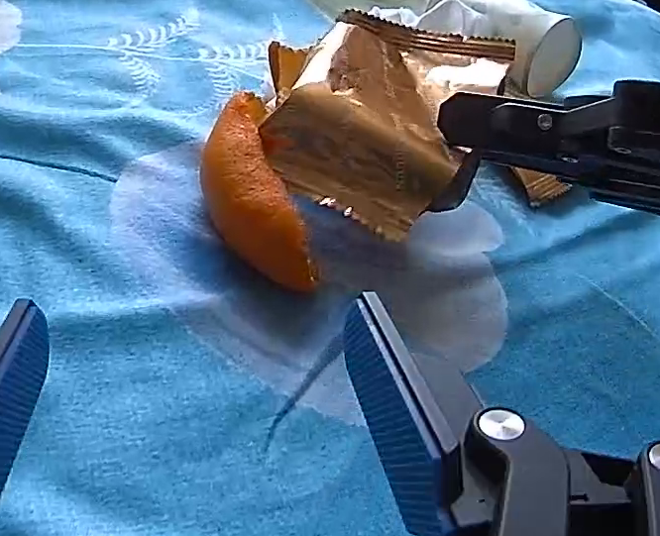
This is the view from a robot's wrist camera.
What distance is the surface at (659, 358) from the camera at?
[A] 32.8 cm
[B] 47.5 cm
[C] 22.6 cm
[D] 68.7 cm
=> [C]
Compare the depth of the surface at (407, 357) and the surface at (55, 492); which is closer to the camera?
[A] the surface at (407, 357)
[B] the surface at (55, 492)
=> [A]
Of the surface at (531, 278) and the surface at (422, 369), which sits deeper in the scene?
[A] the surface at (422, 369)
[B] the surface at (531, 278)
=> [B]
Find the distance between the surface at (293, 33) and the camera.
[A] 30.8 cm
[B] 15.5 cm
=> [A]
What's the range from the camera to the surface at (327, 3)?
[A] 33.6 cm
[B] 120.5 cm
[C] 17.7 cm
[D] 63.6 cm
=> [A]
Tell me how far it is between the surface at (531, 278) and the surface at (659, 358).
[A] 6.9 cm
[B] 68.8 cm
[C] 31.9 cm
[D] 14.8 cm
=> [A]
